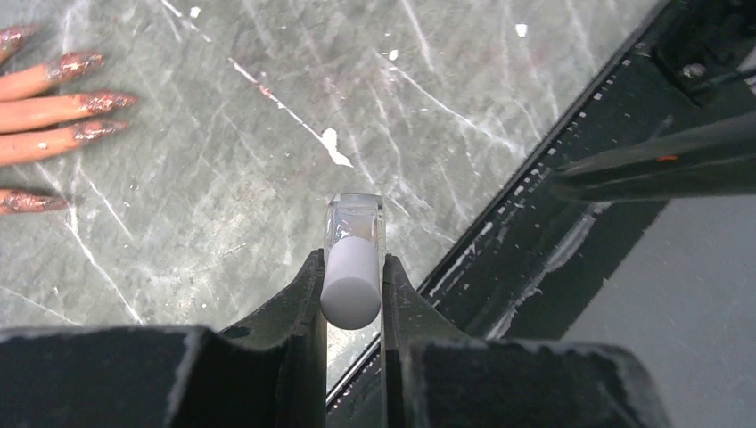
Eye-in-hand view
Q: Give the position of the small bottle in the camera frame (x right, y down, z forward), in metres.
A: (-0.007, 0.004, 0.127)
